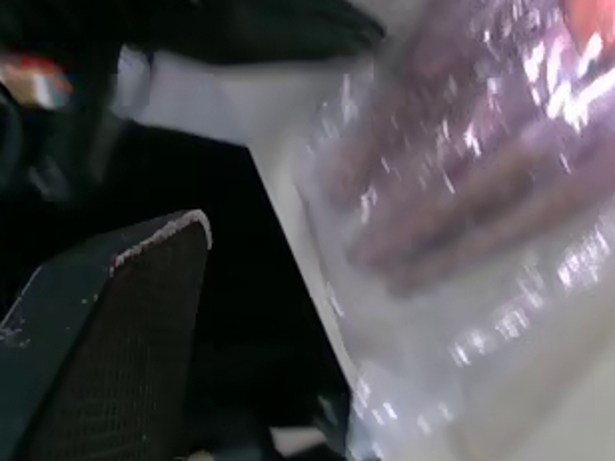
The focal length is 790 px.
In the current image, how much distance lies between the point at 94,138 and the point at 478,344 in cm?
11.3

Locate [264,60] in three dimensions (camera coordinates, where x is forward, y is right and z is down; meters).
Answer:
(0.165, -0.009, -0.036)

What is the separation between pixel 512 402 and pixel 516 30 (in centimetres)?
6.1

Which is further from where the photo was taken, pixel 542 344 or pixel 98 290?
pixel 542 344

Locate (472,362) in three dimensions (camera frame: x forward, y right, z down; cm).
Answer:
(13.9, 2.9, 2.3)

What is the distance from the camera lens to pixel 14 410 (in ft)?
0.206

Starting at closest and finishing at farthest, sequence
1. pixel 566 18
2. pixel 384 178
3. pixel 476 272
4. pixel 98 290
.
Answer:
pixel 98 290 → pixel 566 18 → pixel 476 272 → pixel 384 178

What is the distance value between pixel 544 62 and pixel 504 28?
0.014 metres

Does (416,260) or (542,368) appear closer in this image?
(542,368)

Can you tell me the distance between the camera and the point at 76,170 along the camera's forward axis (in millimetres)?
204

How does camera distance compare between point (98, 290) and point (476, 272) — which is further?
point (476, 272)

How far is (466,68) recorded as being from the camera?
0.139m

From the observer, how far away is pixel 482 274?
0.134 metres

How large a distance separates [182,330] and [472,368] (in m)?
0.063

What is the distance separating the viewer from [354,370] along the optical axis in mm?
183

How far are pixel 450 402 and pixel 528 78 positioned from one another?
6.2cm

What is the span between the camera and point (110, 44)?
18.0 cm

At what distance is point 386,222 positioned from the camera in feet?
0.543

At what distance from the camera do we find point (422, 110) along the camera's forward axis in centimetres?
15.4

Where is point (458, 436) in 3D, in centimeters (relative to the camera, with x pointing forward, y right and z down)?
(14.6, 2.8, 3.8)

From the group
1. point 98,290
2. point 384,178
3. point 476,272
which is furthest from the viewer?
point 384,178

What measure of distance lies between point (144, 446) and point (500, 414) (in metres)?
0.073

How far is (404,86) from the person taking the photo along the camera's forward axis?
161 millimetres
